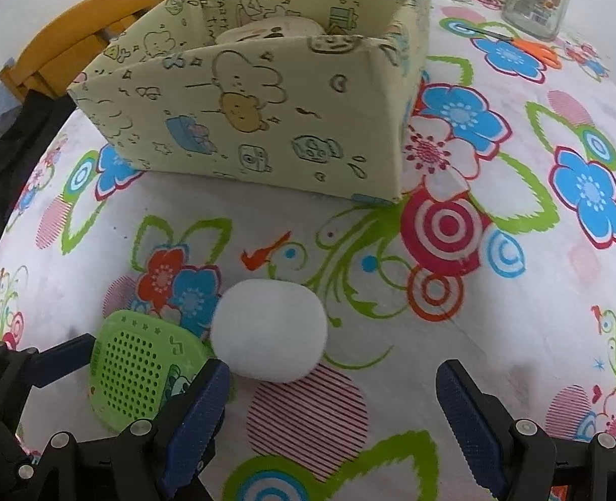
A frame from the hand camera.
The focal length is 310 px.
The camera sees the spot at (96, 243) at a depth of 8.0 inches.
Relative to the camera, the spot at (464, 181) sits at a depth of 6.7 inches.
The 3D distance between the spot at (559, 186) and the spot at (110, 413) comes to 12.8 inches.
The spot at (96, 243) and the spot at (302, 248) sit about 6.5 inches from each other.
